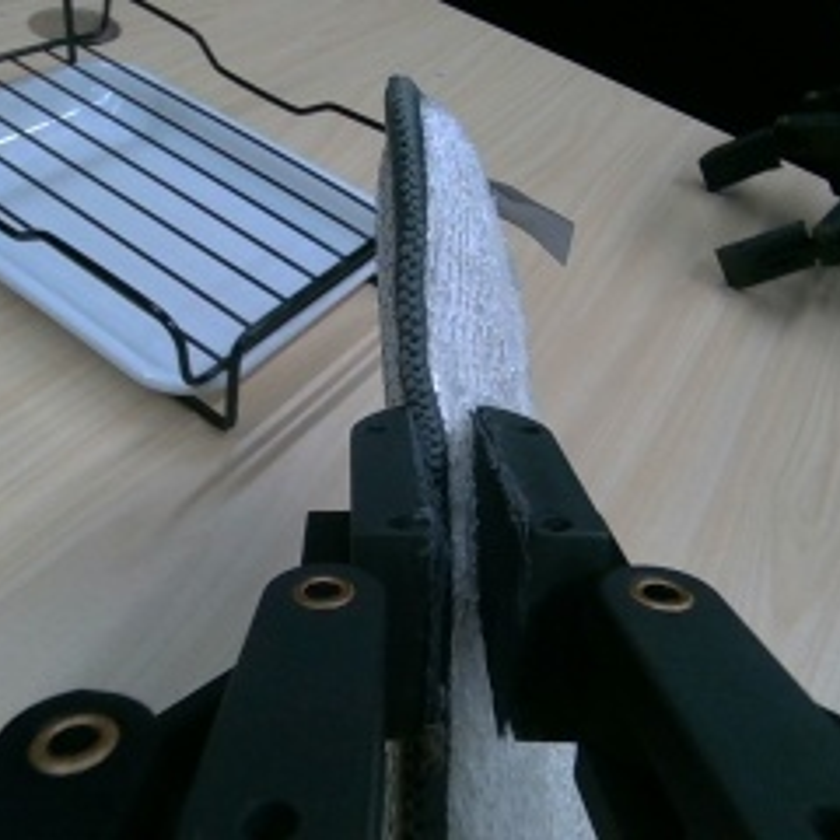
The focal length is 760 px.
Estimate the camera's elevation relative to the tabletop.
approx. 20.5 centimeters
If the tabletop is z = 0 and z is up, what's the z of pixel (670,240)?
approx. 0.0 centimeters
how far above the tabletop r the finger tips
approx. 11.9 centimeters
